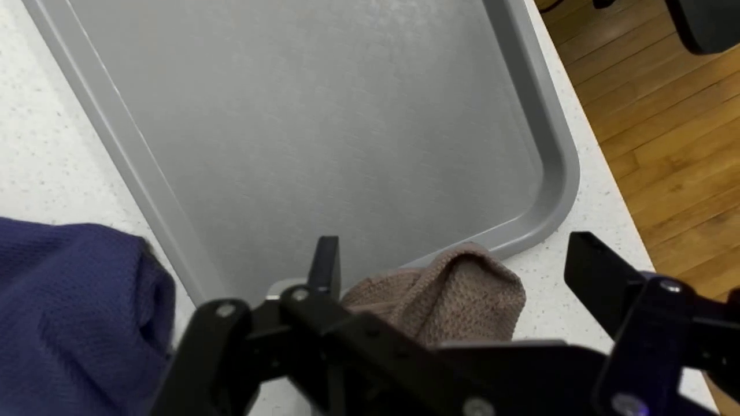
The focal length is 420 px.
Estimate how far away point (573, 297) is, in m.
0.340
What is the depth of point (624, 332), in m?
0.088
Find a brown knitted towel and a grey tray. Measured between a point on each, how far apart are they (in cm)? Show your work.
Brown knitted towel: at (448, 301), depth ≈ 27.8 cm
Grey tray: at (304, 119), depth ≈ 31.1 cm
Offset in the image plane ≈ 16.1 cm
Depth offset = 31.1 − 27.8 = 3.3 cm
Distance = √(offset in the image plane² + depth offset²) = √(16.1² + 3.3²) = 16.4 cm
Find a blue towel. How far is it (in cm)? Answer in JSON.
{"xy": [85, 283], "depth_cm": 29.0}
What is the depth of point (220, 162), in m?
0.317
